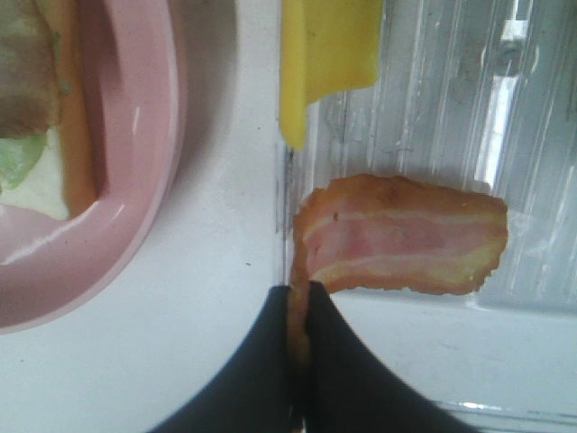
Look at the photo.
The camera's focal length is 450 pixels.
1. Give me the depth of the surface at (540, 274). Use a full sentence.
The distance between the camera and the surface at (540, 274) comes out to 168 mm.
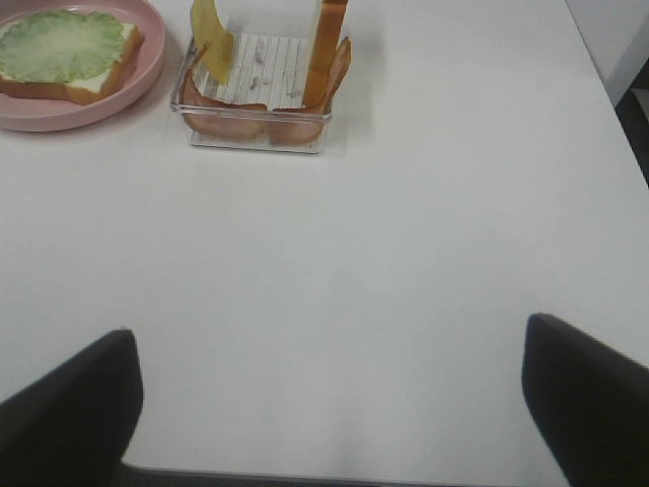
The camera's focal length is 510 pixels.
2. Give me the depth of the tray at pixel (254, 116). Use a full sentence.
The distance between the camera and the tray at pixel (254, 116) comes out to 421 mm.
